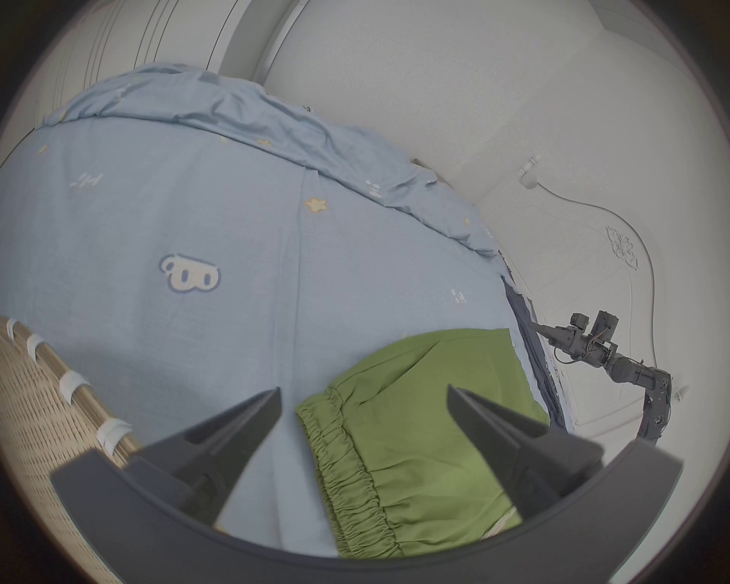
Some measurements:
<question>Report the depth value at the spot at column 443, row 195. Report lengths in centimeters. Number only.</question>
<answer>56.4</answer>
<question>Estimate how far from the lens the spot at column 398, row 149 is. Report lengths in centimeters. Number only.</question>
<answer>55.3</answer>
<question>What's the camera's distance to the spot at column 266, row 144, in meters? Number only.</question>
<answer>0.278</answer>
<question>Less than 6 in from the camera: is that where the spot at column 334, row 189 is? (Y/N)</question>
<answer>N</answer>
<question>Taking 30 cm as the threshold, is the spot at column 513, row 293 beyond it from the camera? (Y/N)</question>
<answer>Y</answer>
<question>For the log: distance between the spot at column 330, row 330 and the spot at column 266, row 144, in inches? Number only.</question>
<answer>13.7</answer>
